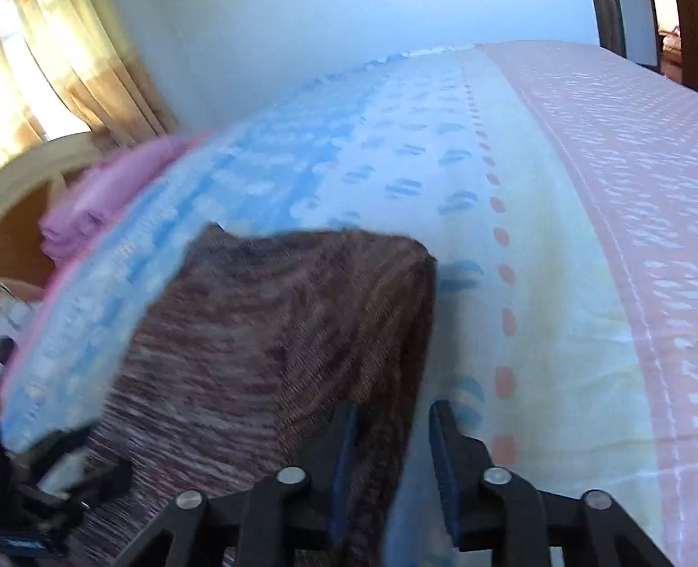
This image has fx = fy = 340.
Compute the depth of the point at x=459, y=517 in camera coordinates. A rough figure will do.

59 mm.

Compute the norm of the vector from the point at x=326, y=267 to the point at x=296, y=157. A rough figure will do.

290 mm.

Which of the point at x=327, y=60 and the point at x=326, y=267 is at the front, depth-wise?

The point at x=326, y=267.

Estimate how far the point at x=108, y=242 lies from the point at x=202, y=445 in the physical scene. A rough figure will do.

711 mm.

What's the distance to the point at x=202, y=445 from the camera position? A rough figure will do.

135 mm.

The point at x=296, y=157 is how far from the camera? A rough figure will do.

412 mm.

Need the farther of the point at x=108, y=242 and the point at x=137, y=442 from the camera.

The point at x=108, y=242.

